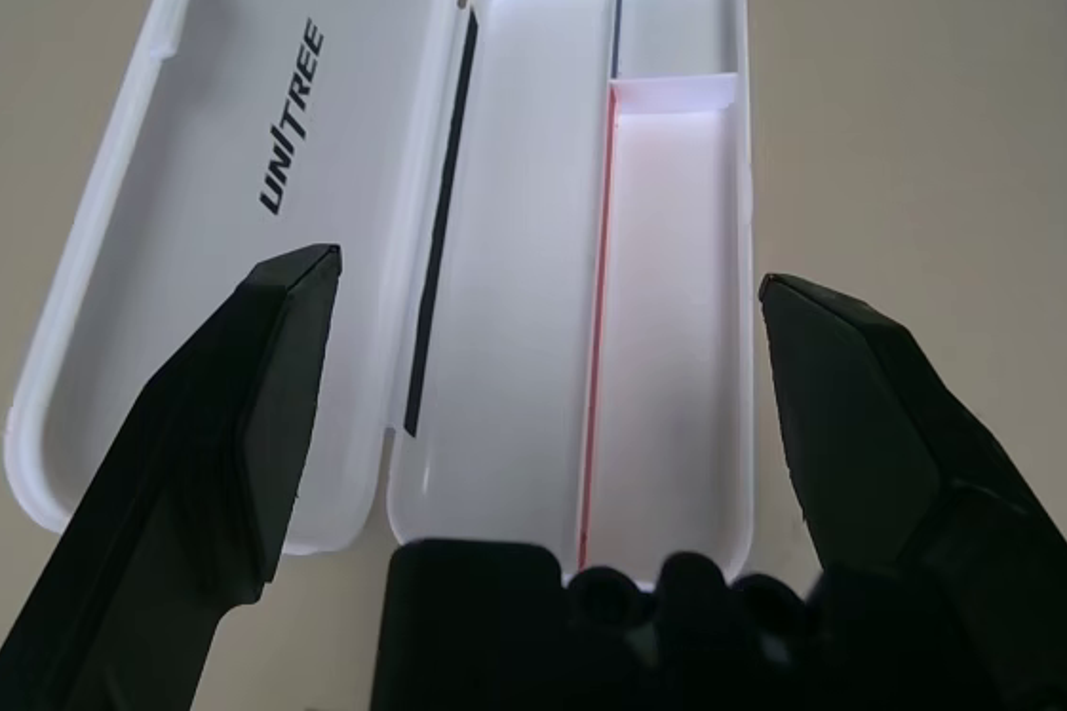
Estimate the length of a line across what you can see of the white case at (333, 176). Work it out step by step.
Actual size: about 15.5 cm
Edges: (97, 157), (749, 210)
Apparent size = sqrt((749 - 97)^2 + (210 - 157)^2) = 654 px
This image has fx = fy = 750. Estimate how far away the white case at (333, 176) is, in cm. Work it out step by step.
Depth = focal length * actual size / apparent size = 750 * 15.5 / 654 = 17.8 cm
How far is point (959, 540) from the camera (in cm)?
7.3
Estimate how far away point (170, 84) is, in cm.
15.3
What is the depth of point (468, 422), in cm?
19.8
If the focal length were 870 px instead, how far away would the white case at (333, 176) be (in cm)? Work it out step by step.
Depth = focal length * actual size / apparent size = 870 * 15.5 / 654 = 20.6 cm
